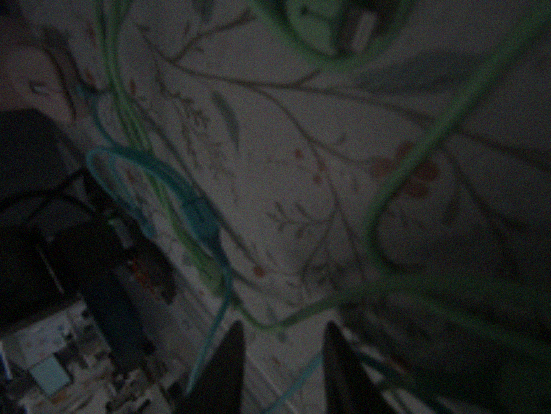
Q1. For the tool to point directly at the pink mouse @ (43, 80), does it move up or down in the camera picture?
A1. As shown by the wrist cam, the gripper reaches the pink mouse @ (43, 80) in aim by moving up.

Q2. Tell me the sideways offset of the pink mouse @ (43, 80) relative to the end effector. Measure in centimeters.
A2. The horizontal offset in the image from the tool tip to the pink mouse @ (43, 80) is 20.5 cm to the left.

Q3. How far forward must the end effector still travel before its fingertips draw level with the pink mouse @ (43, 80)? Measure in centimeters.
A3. Depth-wise, along the approach, the pink mouse @ (43, 80) lies in front of the fingers by 15.1 cm.

